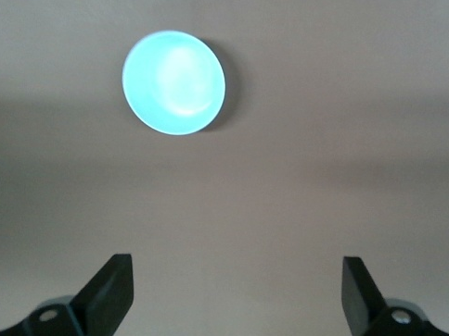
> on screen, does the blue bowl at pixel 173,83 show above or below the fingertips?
above
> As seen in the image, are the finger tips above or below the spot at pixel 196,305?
above
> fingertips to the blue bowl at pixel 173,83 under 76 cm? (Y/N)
Y
